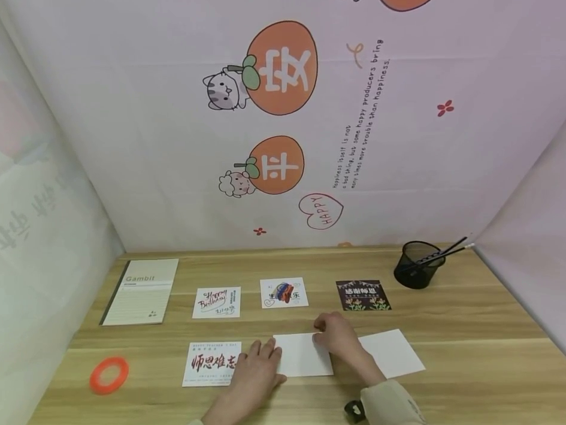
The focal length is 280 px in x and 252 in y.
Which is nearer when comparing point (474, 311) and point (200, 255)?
point (474, 311)

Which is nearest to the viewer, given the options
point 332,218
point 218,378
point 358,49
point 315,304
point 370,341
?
point 358,49

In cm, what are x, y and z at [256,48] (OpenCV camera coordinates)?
(-4.3, -30.1, 46.8)

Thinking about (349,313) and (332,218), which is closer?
(349,313)

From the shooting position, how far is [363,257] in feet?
2.66

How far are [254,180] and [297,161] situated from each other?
0.352 feet

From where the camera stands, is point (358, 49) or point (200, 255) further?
point (200, 255)

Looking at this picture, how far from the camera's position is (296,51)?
1.550 ft

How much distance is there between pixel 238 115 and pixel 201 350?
1.749 feet

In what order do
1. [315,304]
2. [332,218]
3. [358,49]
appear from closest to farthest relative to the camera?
[358,49] → [315,304] → [332,218]

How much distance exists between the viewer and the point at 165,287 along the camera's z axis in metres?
0.70

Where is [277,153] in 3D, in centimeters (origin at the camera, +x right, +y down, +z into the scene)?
(-1.3, -14.0, 61.3)

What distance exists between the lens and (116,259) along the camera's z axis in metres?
0.79

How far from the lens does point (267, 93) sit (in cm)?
51.8

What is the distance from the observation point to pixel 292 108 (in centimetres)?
53.9

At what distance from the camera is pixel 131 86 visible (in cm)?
48.0

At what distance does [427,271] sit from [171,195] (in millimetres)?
668

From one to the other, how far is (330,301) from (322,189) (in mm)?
295

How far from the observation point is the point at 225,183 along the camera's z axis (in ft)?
2.13

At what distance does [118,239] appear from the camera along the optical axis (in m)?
0.77

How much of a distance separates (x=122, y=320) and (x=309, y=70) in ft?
2.28

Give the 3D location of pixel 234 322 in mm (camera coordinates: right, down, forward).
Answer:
(-109, 277, 635)

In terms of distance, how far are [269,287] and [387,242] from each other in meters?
0.37
